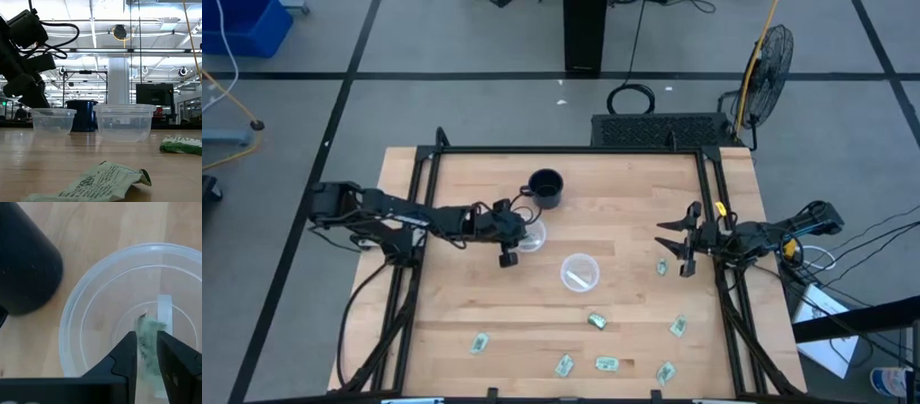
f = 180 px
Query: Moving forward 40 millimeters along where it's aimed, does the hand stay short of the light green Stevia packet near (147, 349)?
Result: no
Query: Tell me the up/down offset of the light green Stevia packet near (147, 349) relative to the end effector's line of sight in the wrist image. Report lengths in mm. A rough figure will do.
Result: down: 21 millimeters
